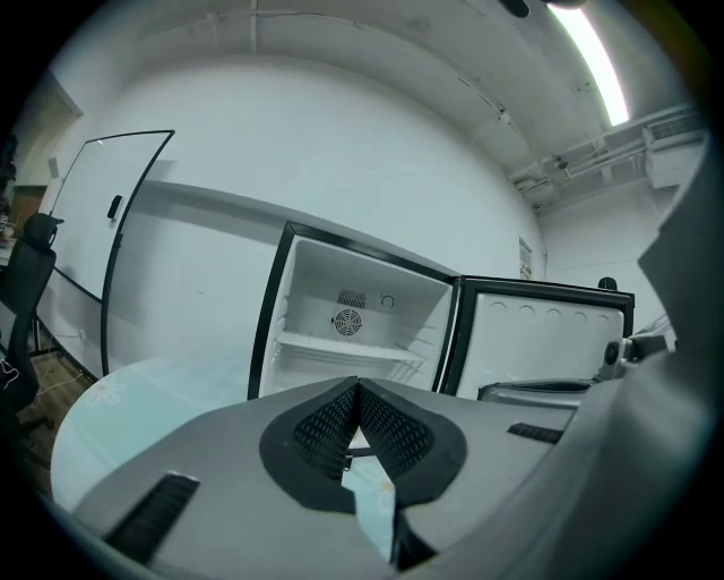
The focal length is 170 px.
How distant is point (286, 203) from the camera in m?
0.715

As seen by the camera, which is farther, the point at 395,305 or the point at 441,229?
the point at 441,229

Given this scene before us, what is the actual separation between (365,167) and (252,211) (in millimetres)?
674

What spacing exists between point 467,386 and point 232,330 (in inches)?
38.29

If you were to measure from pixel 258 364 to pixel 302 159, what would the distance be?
95.9 cm

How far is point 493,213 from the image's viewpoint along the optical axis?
4.226 ft

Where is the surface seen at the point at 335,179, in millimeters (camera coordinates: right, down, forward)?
(-141, -581, 796)

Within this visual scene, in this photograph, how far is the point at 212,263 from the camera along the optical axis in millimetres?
706

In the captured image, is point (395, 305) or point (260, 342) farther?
point (395, 305)

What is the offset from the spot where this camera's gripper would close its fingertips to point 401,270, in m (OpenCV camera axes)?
(0.073, -0.096, 0.240)

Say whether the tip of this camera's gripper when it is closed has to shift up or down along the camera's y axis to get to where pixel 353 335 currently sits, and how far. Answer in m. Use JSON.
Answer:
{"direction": "down", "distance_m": 0.090}

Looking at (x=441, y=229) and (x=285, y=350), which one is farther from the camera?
(x=441, y=229)

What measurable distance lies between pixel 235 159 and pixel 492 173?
2.269m

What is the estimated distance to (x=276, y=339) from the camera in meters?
0.299

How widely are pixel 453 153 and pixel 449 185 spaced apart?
424mm

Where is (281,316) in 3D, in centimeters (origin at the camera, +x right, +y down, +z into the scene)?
(-15.4, 4.9, 30.4)

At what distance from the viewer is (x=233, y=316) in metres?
0.732

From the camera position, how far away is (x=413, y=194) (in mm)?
957

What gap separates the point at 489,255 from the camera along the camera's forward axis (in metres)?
1.209

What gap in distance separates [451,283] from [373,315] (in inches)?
10.29

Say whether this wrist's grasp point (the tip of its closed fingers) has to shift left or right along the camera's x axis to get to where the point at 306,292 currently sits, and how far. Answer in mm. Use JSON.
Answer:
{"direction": "left", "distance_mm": 174}

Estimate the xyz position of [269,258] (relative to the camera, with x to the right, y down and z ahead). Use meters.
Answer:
(-0.473, -0.163, 0.804)

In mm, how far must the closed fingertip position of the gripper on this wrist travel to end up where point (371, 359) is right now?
473

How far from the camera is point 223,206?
722 mm

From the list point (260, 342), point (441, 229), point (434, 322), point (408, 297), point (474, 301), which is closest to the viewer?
point (260, 342)

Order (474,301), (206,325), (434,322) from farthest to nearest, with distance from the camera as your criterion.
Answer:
(206,325) → (434,322) → (474,301)

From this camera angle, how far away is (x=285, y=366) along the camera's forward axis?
0.462m
